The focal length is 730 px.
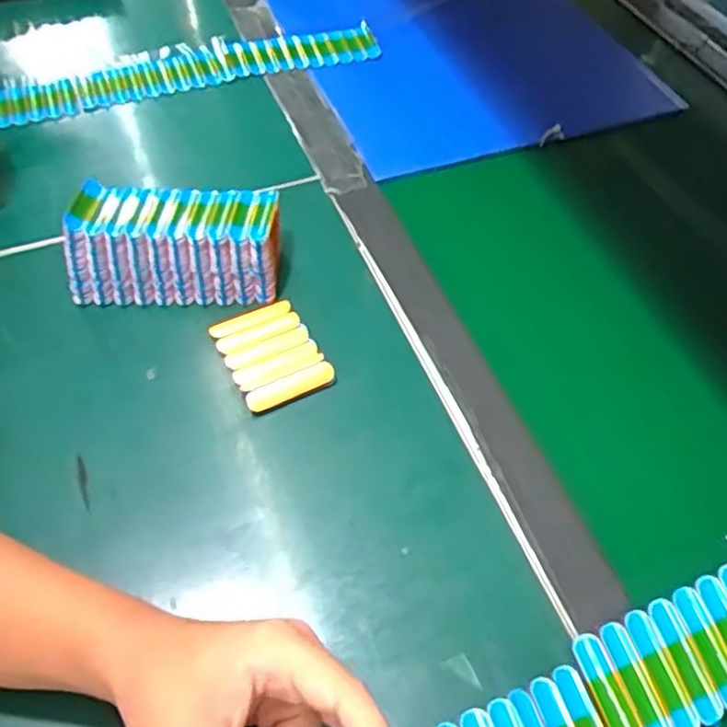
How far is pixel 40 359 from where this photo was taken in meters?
0.53

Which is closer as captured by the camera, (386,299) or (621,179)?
(386,299)

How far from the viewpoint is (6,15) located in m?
0.83

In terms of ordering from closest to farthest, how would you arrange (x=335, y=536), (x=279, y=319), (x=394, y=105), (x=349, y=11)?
(x=335, y=536) → (x=279, y=319) → (x=394, y=105) → (x=349, y=11)

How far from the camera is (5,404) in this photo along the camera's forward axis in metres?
0.50

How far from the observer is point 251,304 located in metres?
0.56

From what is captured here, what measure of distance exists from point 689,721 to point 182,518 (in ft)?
0.98

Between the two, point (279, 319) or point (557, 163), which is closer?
point (279, 319)

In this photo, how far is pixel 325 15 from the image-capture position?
40.70 inches

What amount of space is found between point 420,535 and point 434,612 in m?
0.05

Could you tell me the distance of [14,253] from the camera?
58.8cm

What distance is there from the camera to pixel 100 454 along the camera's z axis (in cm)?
47.2

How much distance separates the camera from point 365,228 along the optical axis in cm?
61.8

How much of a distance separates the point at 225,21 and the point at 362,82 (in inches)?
6.96

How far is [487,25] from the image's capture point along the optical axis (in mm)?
826

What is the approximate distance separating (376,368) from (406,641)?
189 millimetres

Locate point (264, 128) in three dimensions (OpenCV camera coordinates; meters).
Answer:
(-0.092, -0.218, 0.681)

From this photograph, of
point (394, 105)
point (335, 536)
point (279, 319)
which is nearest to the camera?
point (335, 536)

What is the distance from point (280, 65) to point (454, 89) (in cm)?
21.0

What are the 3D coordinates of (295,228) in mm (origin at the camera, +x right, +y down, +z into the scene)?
(-56, -112, 610)

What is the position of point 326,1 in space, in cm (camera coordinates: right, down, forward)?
(-5.1, -49.9, 101.1)

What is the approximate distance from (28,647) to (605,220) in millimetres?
654

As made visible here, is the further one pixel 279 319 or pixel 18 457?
pixel 279 319
